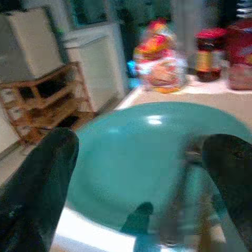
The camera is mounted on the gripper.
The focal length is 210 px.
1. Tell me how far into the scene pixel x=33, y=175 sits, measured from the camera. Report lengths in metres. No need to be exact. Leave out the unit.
0.07
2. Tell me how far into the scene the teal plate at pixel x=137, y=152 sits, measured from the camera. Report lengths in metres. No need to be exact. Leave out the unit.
0.29
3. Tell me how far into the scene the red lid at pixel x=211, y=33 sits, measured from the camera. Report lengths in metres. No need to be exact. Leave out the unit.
0.44
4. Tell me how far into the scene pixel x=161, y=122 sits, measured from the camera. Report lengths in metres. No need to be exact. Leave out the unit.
0.33
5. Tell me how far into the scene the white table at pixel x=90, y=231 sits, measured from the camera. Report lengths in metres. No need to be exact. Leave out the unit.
0.20
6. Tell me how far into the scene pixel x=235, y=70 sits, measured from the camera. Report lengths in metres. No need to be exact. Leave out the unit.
0.40
